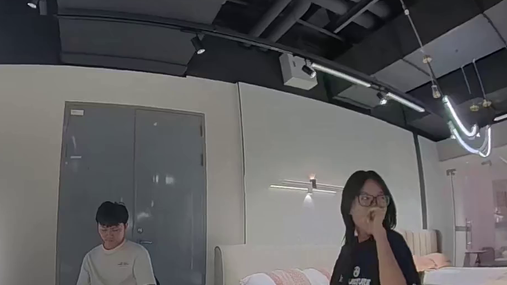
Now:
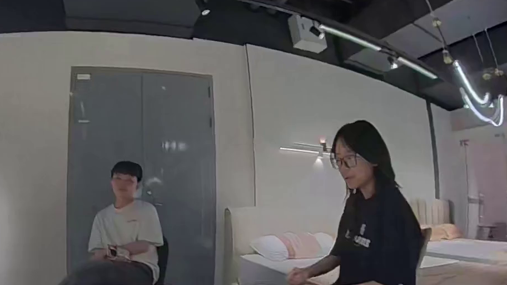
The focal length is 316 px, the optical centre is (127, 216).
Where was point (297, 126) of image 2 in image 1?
[286, 164]
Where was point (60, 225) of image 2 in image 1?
[49, 261]
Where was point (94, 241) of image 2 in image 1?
[82, 281]
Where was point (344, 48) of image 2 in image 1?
[334, 85]
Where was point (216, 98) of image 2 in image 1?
[207, 135]
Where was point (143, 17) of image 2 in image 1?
[138, 54]
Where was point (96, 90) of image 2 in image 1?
[88, 126]
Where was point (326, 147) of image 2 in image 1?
[316, 184]
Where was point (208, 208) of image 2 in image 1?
[198, 246]
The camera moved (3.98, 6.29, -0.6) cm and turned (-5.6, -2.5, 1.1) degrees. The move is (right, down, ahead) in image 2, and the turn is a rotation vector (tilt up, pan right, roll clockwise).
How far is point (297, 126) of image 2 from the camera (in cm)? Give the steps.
Match in image 1: (286, 164)
Lens distortion: too large to triangulate
Depth ≈ 309.3 cm
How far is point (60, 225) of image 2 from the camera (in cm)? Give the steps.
Match in image 1: (49, 261)
Lens distortion: small
With the camera's turn undone = (49, 261) rotated by (5.6, 2.5, -1.1) degrees = (65, 231)
Parallax in y = 231 - 225 = 6 px, too small to triangulate
Depth ≈ 287.8 cm
